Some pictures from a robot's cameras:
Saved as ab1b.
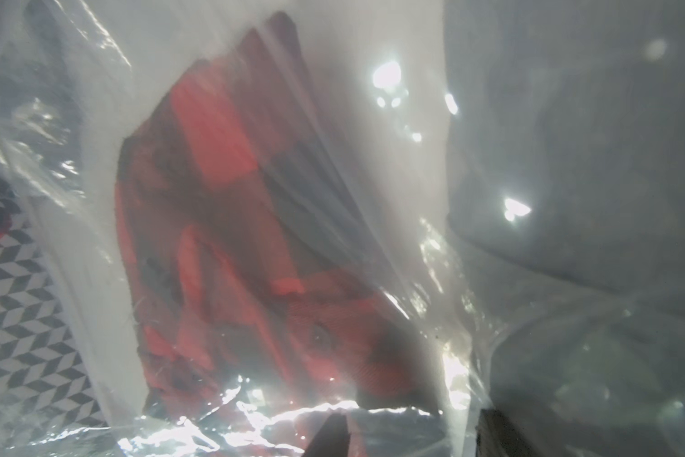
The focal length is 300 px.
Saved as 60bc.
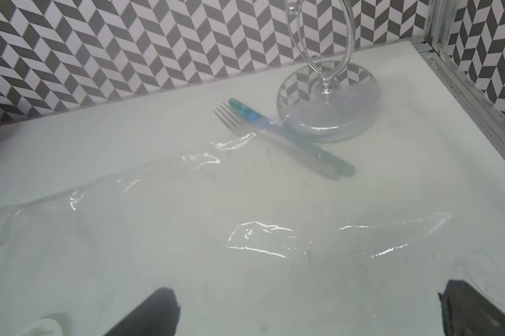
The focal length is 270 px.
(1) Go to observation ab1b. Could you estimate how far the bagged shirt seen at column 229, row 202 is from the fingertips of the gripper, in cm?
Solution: ~9.2 cm
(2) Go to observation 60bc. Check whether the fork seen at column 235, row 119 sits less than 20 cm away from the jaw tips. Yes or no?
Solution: No
